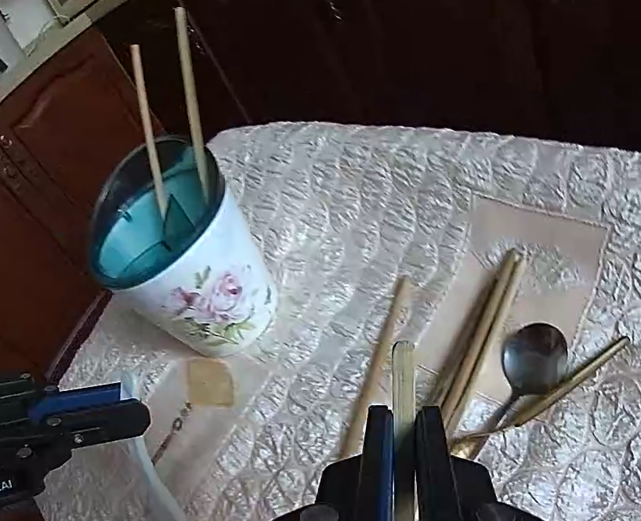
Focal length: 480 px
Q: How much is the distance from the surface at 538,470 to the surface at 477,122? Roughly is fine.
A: 0.76 m
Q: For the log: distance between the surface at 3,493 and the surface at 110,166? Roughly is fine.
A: 1.34 m
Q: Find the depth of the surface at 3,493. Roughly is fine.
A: 0.14 m
